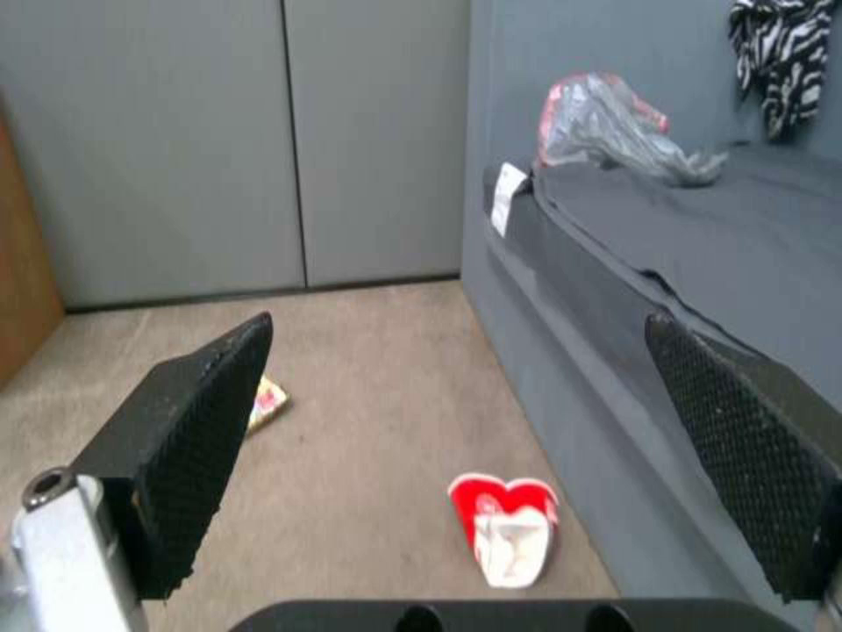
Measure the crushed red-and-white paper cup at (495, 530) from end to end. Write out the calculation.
Actual size ~ 12.2 cm
Edges: (464, 530), (553, 530)
Size in the image = 553 - 464 = 89 px
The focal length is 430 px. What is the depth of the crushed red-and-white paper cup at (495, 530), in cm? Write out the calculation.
Depth = focal length * actual size / size in the image = 430 * 12.2 / 89 = 58.9 cm
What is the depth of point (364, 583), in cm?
56.6
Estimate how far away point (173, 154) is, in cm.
99.9
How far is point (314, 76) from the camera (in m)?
0.998
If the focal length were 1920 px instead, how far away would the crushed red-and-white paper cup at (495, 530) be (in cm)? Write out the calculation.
Depth = focal length * actual size / size in the image = 1920 * 12.2 / 89 = 263.2 cm
